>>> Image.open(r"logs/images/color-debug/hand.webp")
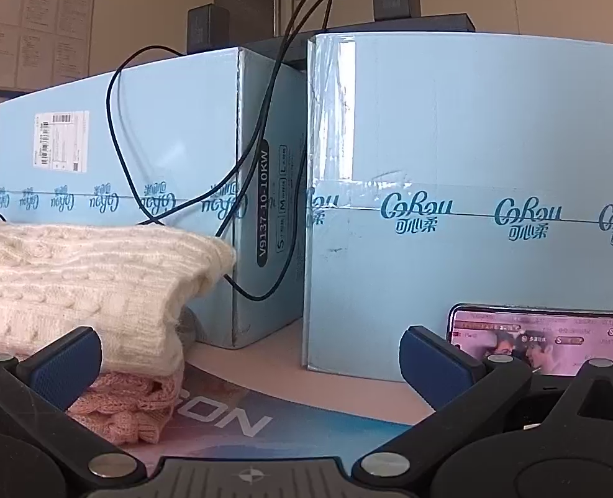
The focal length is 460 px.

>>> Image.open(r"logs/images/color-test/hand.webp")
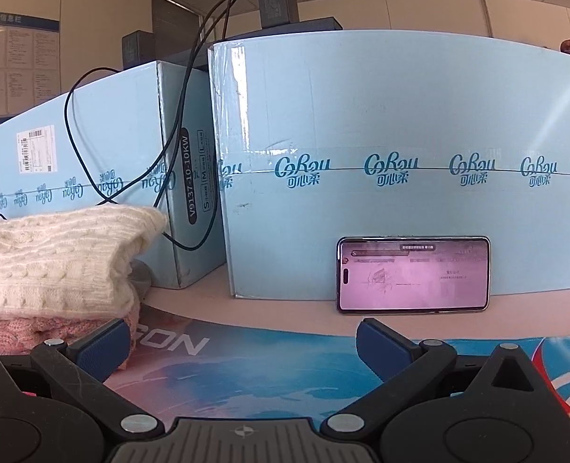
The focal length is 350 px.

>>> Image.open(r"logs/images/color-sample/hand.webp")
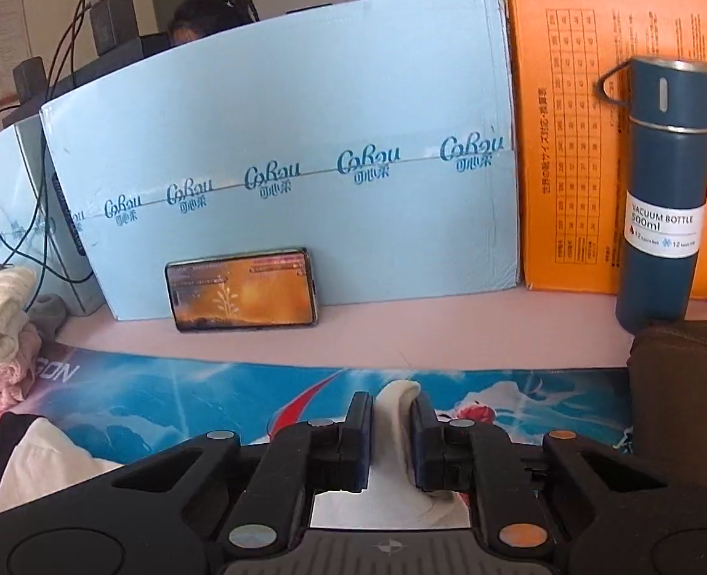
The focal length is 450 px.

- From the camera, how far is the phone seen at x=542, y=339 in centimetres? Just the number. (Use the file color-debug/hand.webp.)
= 31.3
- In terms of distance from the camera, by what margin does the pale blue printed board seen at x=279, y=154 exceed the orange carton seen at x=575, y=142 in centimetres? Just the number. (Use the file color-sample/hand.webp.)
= 5.0
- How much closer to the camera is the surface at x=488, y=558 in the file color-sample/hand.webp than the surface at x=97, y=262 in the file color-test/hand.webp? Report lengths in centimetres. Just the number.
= 16.4
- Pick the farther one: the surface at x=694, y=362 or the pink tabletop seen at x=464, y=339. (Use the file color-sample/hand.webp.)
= pink tabletop seen at x=464, y=339
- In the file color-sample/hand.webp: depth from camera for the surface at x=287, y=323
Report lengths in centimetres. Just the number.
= 43.8
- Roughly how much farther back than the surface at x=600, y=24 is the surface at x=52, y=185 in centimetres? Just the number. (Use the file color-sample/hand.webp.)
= 20.5
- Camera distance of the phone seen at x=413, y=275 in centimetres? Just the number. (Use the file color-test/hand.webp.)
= 32.8
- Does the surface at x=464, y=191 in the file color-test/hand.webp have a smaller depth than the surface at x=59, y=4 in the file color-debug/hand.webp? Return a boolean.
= True
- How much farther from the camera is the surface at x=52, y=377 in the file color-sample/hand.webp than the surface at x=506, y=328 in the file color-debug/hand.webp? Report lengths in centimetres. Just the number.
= 11.3
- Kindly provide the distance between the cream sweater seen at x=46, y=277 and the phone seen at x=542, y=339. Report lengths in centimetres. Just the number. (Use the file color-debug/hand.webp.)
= 34.5
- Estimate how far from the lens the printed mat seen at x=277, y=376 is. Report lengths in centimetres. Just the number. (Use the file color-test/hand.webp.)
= 24.5
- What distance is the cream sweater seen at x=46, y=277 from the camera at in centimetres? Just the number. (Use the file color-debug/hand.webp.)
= 24.9
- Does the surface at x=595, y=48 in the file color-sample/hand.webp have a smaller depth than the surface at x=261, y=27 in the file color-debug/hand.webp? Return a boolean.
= True
